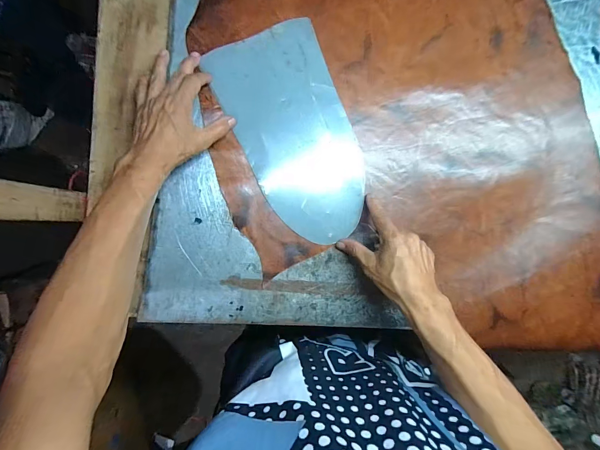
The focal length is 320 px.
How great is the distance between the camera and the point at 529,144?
491 millimetres

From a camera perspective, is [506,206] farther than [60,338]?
Yes

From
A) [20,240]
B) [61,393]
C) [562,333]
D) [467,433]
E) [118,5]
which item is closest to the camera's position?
[61,393]

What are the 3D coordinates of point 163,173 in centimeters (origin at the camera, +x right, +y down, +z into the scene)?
(-15.9, -6.0, 37.1)

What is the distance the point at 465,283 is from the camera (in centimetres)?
47.0

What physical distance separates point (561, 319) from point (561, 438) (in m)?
1.45

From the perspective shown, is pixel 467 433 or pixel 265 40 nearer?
pixel 467 433

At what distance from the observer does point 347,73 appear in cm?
45.9

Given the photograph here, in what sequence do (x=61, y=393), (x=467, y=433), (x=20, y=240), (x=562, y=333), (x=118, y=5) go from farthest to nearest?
1. (x=20, y=240)
2. (x=562, y=333)
3. (x=118, y=5)
4. (x=467, y=433)
5. (x=61, y=393)

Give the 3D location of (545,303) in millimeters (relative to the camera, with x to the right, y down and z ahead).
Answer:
(363, 116, 471)

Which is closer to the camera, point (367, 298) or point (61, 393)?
point (61, 393)

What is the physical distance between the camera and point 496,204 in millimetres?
481

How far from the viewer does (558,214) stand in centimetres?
48.8

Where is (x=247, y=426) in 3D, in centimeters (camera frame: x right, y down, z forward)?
(-4.7, 18.0, 28.5)

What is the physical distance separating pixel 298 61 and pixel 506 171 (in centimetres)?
34.9

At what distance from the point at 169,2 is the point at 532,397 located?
191.4 centimetres

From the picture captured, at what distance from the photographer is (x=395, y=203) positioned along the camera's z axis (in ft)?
1.52

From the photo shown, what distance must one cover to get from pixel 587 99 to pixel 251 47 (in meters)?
0.53

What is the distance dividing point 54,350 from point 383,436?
10.92 inches

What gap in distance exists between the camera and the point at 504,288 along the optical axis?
18.50 inches

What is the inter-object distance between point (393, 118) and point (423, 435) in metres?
0.39

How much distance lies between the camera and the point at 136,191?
1.121 feet

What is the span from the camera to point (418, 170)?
0.47 m
